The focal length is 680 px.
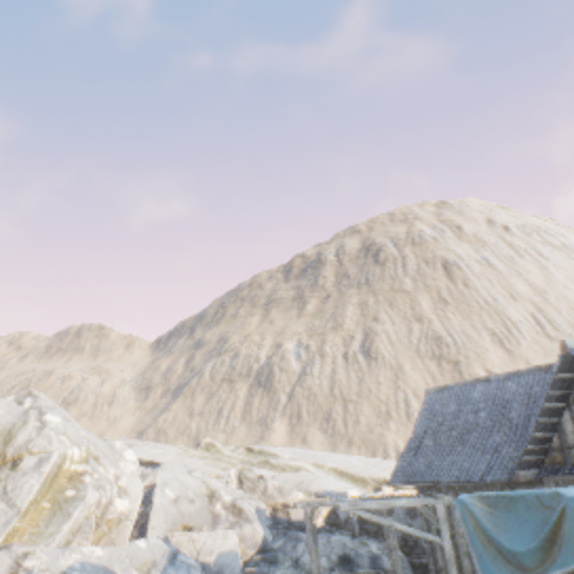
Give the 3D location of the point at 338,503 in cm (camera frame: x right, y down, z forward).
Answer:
(115, 598, 2055)

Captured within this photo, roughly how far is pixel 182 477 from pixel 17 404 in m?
7.13

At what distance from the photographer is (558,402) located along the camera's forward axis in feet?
63.9

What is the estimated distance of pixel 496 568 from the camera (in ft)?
53.7

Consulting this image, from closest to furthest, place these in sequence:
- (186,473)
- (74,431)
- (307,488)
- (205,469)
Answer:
1. (74,431)
2. (186,473)
3. (307,488)
4. (205,469)

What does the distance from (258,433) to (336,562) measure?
58106mm

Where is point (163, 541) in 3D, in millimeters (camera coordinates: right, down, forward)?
(-4076, 7852, 21754)

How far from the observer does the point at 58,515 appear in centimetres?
2105

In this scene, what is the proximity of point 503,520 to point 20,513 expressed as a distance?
13.2 metres

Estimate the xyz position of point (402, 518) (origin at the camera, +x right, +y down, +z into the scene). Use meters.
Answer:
(3.85, 8.47, 27.89)

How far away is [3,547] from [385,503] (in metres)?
10.9

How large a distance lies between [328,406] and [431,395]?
57683 millimetres

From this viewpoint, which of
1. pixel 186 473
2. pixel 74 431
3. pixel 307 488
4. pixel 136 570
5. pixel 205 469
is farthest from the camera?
pixel 205 469

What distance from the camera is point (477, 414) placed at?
23695mm

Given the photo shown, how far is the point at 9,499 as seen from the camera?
20.8 m

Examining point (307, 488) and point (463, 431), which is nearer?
point (463, 431)

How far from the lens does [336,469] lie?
40705 mm

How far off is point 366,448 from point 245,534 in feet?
164

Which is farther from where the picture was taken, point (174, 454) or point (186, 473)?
point (174, 454)

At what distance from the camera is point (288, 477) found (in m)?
34.4

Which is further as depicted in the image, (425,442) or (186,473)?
(186,473)

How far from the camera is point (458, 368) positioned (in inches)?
3310

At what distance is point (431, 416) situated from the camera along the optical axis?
25282 mm
